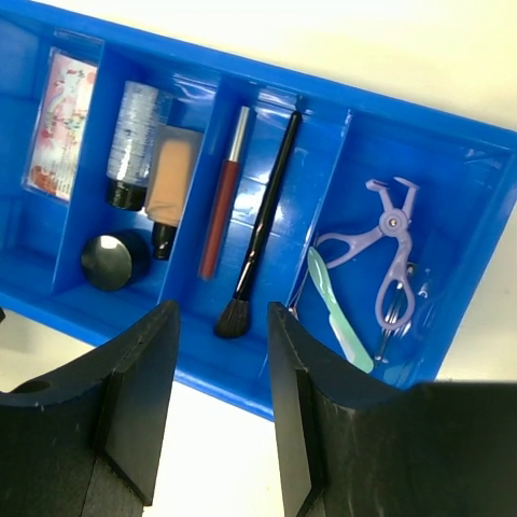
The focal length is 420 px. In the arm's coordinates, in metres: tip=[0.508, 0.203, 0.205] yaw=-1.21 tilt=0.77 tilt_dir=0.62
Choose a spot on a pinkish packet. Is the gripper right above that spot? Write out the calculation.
Pinkish packet: pixel (67, 99)
Going straight down, the gripper lands at: (288, 250)
Error right in the picture ≈ -0.171 m
Error up in the picture ≈ 0.115 m
Picture right, in the arm's axes = (cos(yaw), sin(yaw)) = (cos(-1.21), sin(-1.21)) = (0.353, -0.936)
Picture up, in the arm's axes = (-sin(yaw), cos(yaw)) = (0.936, 0.353)
Move = error right × picture right + error up × picture up = -0.171 × (0.353, -0.936) + 0.115 × (0.936, 0.353) = (0.047, 0.201) m
Goal = tip + move = (0.508, 0.203) + (0.047, 0.201) = (0.555, 0.404) m
Length of the move = √(0.047² + 0.201²) = 0.206 m
Lined up (within 0.02 m)? 0.206 ≥ 0.02, so no
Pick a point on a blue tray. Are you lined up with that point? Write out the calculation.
Blue tray: pixel (7, 242)
Going straight down, the gripper lands at: (288, 250)
Error right in the picture ≈ -0.241 m
Error up in the picture ≈ 0.001 m
Picture right, in the arm's axes = (cos(yaw), sin(yaw)) = (cos(-1.21), sin(-1.21)) = (0.353, -0.936)
Picture up, in the arm's axes = (-sin(yaw), cos(yaw)) = (0.936, 0.353)
Move = error right × picture right + error up × picture up = -0.241 × (0.353, -0.936) + 0.001 × (0.936, 0.353) = (-0.084, 0.226) m
Goal = tip + move = (0.508, 0.203) + (-0.084, 0.226) = (0.424, 0.429) m
Length of the move = √((-0.084)² + 0.226²) = 0.241 m
Lined up (within 0.02 m)? 0.241 ≥ 0.02, so no
